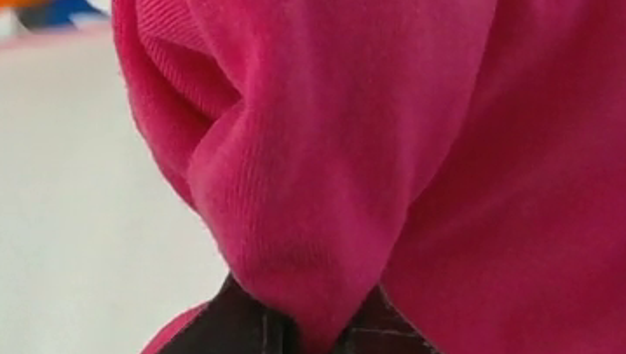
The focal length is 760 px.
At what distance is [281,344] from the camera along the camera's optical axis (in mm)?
89

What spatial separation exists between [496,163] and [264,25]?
5.8 cm

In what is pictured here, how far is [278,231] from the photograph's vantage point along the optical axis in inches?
3.32

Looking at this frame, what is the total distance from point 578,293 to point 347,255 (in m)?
0.07

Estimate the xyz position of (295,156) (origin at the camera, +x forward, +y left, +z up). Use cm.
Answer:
(8.1, 0.2, 0.2)

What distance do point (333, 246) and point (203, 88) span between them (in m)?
0.02

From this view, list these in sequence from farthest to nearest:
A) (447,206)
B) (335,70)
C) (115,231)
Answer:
(115,231) > (447,206) > (335,70)

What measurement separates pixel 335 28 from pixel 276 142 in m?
0.01

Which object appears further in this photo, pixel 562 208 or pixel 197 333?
pixel 562 208

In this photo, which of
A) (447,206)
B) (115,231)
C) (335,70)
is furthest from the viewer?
(115,231)

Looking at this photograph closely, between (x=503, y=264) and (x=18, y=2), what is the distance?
200mm

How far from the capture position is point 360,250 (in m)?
0.09

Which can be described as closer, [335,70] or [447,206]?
[335,70]

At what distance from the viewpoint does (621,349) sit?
0.14 meters

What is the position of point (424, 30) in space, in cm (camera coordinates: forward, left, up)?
(8.8, -1.3, 1.7)

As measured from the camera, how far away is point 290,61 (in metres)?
0.08

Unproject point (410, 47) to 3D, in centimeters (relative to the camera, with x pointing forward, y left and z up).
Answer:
(8.6, -1.1, 1.5)

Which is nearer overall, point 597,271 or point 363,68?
point 363,68

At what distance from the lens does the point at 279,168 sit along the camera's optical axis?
0.08m

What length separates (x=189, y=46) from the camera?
0.09 metres

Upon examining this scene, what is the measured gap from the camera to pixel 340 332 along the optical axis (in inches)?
3.75

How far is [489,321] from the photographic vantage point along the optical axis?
0.14 m

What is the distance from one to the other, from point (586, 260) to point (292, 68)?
0.279ft
